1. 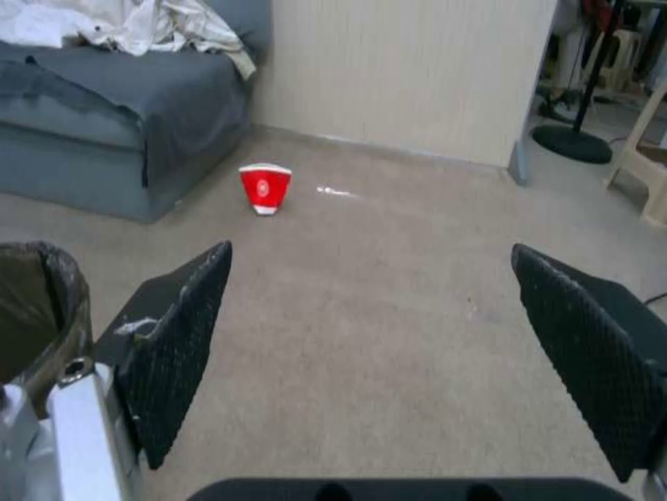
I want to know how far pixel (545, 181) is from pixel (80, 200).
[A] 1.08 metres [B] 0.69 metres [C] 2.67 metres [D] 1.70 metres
D
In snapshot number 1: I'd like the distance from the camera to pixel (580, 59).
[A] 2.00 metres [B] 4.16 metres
A
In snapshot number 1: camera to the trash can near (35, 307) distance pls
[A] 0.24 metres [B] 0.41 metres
B
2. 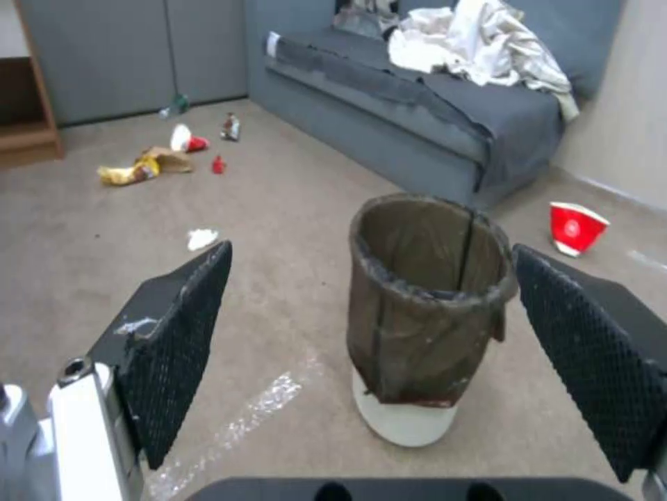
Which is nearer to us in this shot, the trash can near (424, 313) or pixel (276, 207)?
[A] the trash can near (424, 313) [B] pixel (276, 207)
A
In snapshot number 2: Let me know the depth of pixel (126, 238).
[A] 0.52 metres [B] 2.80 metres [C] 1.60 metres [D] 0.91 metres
D
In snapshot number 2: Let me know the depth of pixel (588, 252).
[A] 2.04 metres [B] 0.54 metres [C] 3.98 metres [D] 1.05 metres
D
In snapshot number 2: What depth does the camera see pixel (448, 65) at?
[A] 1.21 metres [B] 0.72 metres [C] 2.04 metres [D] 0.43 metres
A
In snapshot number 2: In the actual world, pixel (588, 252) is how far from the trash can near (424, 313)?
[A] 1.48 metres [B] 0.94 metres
B
